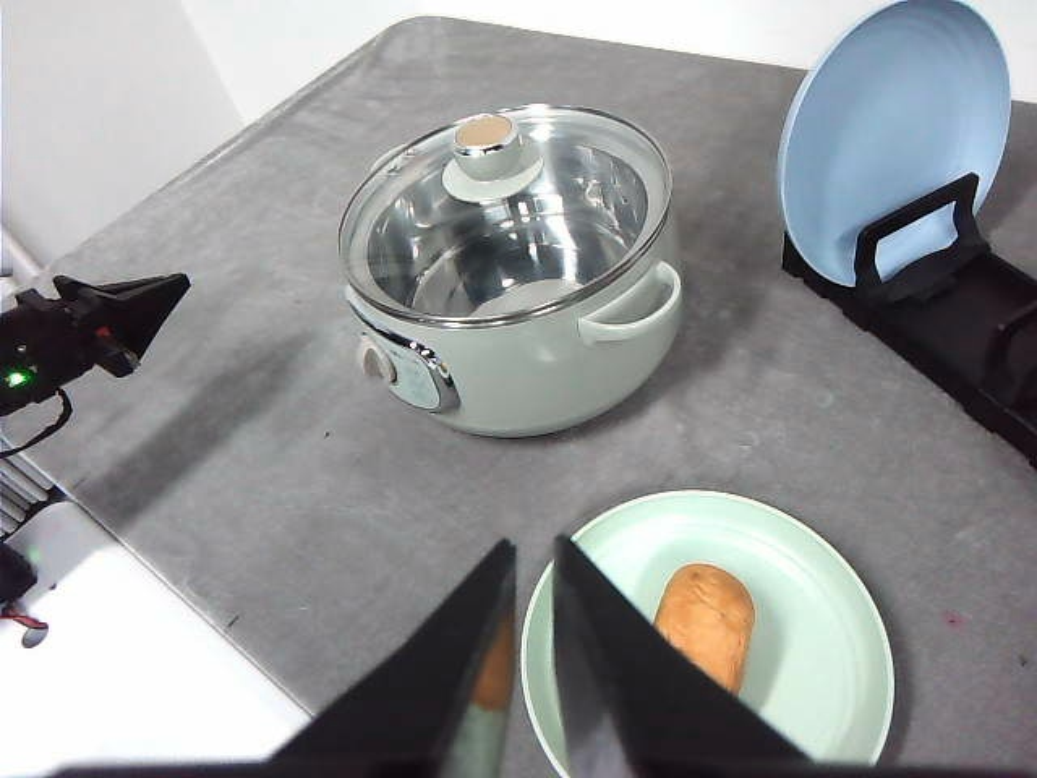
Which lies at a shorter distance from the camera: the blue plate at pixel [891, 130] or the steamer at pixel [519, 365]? the steamer
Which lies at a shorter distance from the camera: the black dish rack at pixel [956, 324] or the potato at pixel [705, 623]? the potato
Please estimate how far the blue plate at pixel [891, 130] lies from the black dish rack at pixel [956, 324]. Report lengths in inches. 5.9 inches
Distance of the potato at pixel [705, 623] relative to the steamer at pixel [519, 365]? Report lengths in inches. 7.4 inches
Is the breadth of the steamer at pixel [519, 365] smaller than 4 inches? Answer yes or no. no
